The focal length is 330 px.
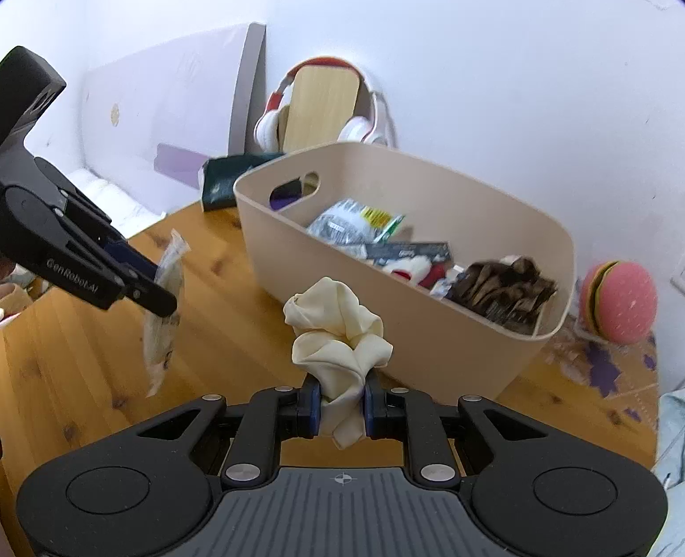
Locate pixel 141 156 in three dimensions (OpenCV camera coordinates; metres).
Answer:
(-0.609, -0.383, 0.819)

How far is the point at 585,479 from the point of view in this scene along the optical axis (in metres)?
0.042

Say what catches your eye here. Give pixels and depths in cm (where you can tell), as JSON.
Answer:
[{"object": "pink burger-shaped ball", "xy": [619, 303], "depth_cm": 23.9}, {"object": "crumpled cream cloth", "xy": [336, 339], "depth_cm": 11.6}, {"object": "packet", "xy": [161, 341]}]

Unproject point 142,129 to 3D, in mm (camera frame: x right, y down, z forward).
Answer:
(-585, -449, 768)

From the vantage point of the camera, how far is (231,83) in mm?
526

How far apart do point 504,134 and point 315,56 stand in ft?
1.114

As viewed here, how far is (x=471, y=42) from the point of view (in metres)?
0.331

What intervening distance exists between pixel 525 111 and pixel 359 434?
426 mm

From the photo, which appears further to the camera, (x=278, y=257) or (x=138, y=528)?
(x=278, y=257)

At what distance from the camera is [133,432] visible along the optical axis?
0.060 metres

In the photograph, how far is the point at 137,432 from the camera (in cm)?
6.2

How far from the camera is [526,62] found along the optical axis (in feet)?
0.988

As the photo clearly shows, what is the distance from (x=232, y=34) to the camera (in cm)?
48.2

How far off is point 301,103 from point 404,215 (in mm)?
284

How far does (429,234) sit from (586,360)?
24.4 cm

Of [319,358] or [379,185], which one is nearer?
[319,358]

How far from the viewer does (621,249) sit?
0.327 meters

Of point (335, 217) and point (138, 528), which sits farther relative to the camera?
point (335, 217)
